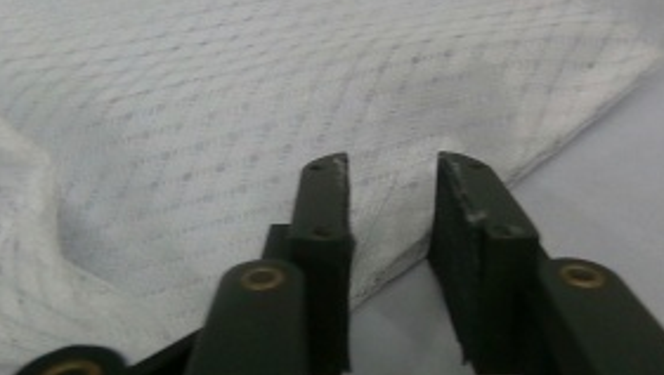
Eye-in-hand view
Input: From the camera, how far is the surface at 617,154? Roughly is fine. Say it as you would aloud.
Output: twelve centimetres
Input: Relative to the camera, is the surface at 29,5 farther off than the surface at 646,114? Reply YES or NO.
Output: YES
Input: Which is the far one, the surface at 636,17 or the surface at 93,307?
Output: the surface at 636,17
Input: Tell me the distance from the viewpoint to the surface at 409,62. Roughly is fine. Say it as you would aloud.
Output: fourteen centimetres
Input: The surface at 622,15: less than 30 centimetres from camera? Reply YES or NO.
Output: YES
